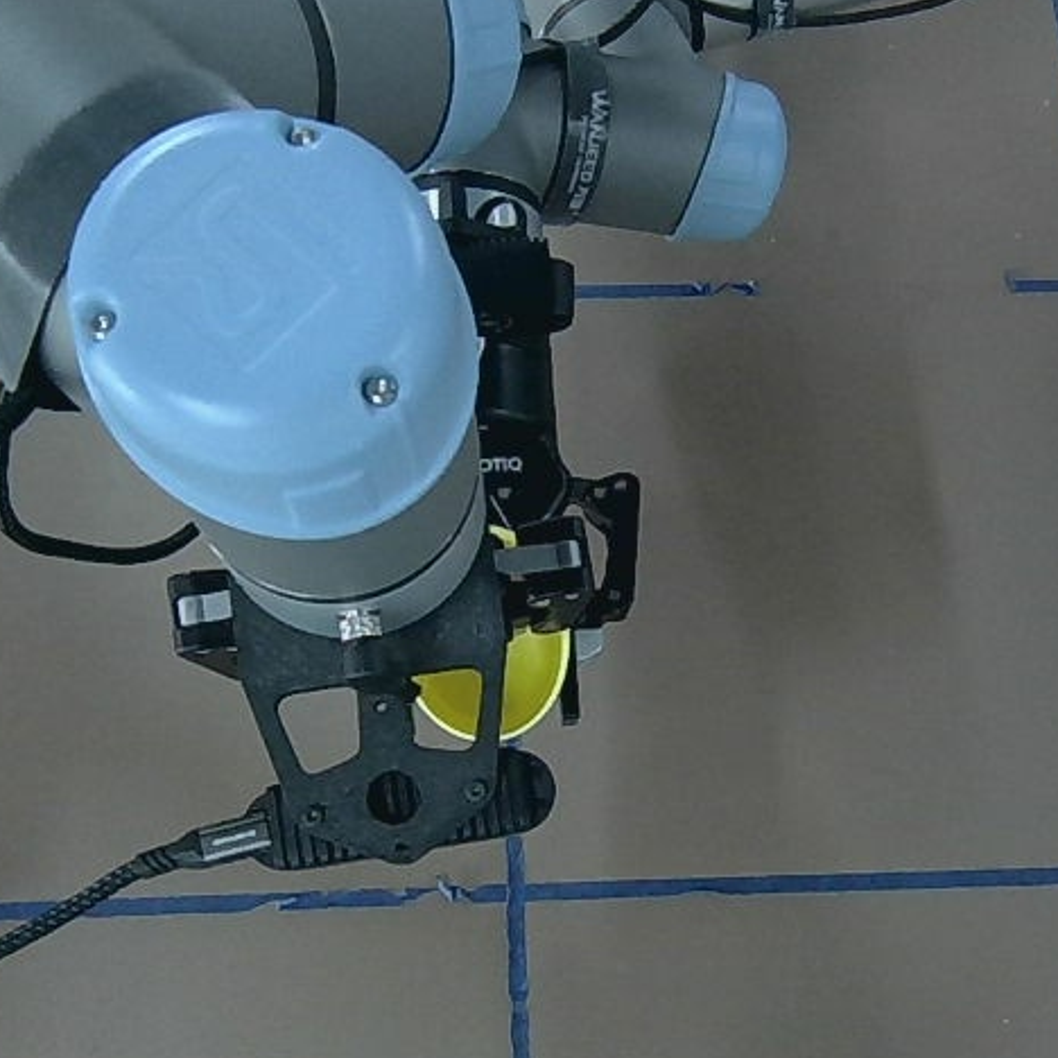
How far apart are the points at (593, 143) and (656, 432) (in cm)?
28.9
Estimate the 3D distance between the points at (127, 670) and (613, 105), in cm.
41.5
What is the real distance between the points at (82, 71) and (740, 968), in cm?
59.4
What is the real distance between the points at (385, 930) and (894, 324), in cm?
50.6
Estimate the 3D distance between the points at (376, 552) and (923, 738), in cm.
57.4
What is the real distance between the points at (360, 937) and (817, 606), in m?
0.324
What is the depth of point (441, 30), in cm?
44.2
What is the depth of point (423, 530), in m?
0.368
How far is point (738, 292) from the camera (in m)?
1.007
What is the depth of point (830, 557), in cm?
92.9
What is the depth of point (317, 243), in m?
0.296
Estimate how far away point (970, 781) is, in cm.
87.9
